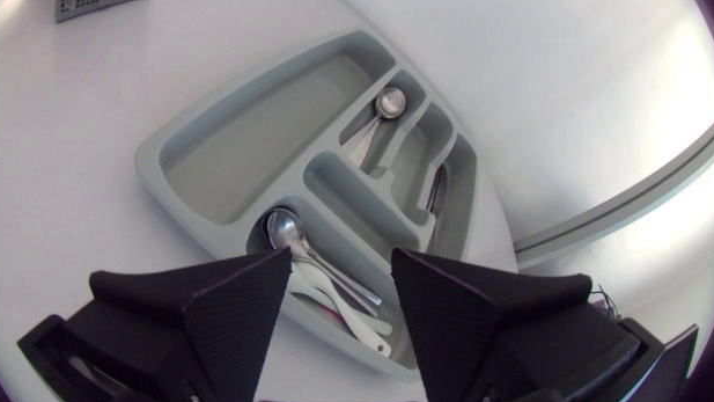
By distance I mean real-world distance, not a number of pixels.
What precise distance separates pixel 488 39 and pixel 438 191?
1.297 feet

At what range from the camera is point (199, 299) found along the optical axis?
1.89 inches

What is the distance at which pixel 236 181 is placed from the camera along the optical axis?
0.626ft

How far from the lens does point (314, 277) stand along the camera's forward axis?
0.639 ft

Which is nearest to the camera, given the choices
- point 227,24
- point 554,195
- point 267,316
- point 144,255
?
point 267,316

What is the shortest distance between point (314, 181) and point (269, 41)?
20.9cm

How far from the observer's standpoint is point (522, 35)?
410mm

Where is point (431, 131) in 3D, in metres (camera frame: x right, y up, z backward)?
(0.118, 0.108, -0.395)

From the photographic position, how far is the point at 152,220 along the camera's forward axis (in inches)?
5.53

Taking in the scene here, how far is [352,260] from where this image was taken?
0.20 m

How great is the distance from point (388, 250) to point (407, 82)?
10.08 inches

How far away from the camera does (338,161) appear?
211mm

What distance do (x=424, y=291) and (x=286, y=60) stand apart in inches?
8.69

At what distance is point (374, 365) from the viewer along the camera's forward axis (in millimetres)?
174

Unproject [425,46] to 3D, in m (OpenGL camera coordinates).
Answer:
(0.163, 0.353, -0.521)

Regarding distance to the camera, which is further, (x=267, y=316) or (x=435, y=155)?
(x=435, y=155)

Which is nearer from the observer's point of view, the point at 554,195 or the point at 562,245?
the point at 562,245

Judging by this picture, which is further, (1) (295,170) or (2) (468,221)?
(2) (468,221)

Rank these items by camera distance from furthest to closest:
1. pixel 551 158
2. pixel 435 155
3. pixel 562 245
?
1. pixel 551 158
2. pixel 562 245
3. pixel 435 155

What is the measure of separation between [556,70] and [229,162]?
2.198 ft

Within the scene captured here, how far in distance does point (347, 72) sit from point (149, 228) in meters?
0.32

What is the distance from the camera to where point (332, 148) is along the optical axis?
209 millimetres

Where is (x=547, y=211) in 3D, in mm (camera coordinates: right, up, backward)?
(615, -44, -685)
